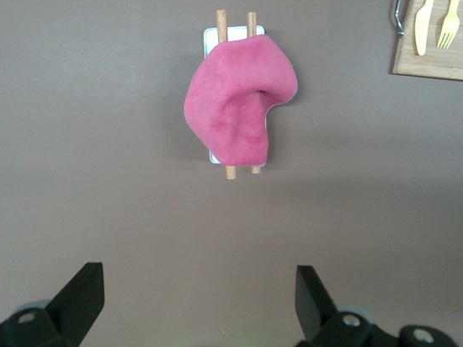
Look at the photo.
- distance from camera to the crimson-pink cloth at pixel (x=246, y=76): 0.467 m
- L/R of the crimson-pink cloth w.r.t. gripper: right
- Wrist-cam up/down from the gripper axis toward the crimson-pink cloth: up
